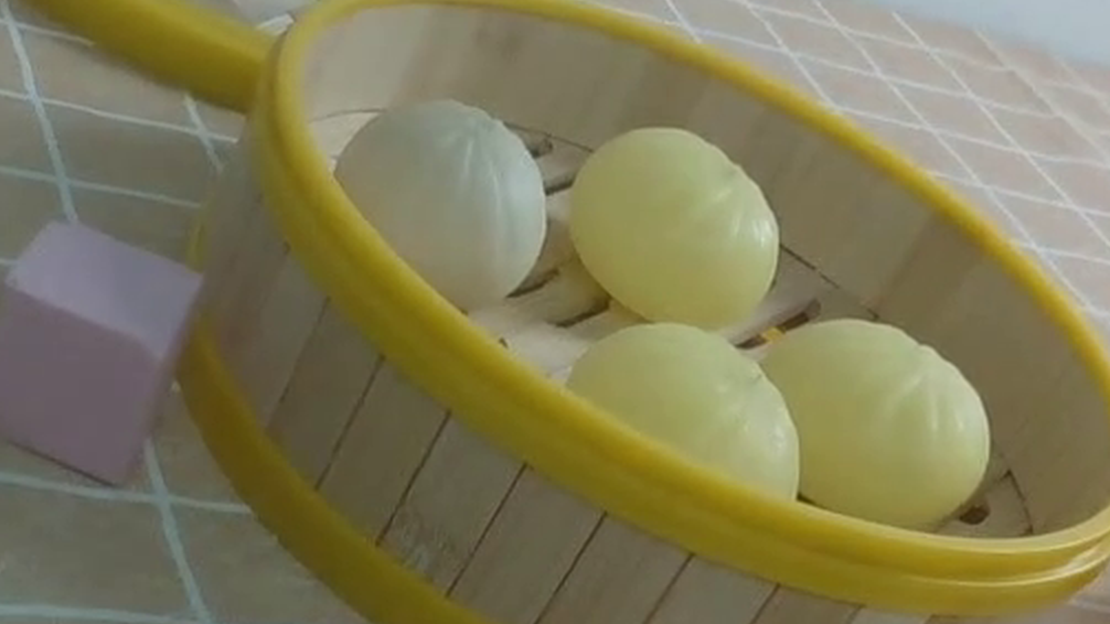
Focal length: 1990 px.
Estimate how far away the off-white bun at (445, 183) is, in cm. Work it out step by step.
Actual size ≈ 4.9 cm
Endpoints: (378, 117), (533, 271)
Apparent size = √((533 - 378)² + (271 - 117)²) = 218 px
Distance = focal length × actual size / apparent size = 1990 × 4.9 / 218 = 44.7 cm
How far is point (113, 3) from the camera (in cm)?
55.1
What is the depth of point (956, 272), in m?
0.531
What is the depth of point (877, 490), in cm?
44.1
